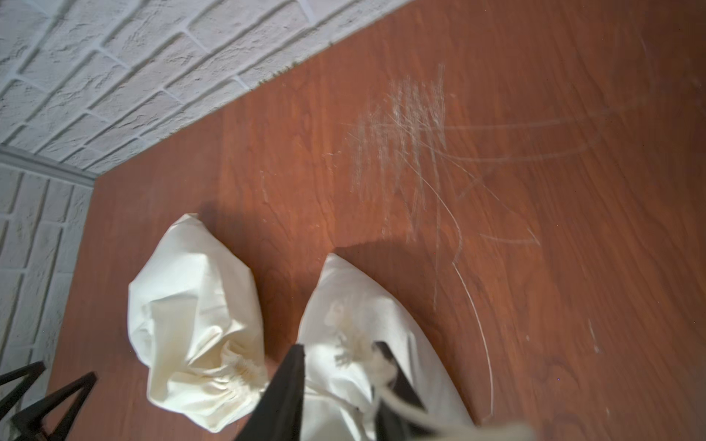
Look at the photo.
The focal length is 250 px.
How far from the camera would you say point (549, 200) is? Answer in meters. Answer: about 0.220 m
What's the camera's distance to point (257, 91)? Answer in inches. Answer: about 16.8 in
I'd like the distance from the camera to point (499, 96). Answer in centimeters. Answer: about 25.6 cm
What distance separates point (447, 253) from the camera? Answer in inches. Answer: about 9.6 in
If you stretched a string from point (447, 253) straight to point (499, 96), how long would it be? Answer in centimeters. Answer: about 15.7 cm
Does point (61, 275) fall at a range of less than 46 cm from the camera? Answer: no
